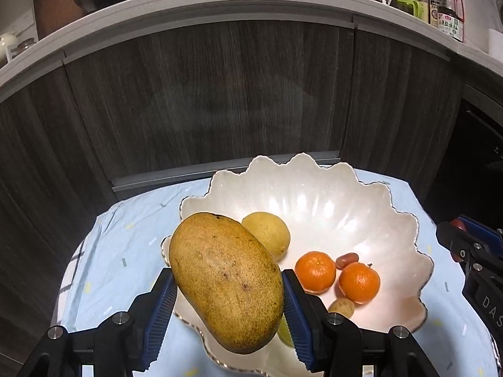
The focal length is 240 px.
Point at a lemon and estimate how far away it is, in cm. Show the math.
Pixel: (267, 227)
Edge pixels: (253, 213), (287, 248)
Size in pixels = √((287 − 253)² + (248 − 213)²) = 49 px
Real size ≈ 5.2 cm
Distance = focal length × real size ÷ size in pixels = 240 × 5.2 ÷ 49 = 25.5 cm
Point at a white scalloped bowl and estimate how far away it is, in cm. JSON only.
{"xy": [332, 213], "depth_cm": 29.4}
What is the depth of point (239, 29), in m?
0.319
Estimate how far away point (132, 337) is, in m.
0.065
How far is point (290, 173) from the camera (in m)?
0.309
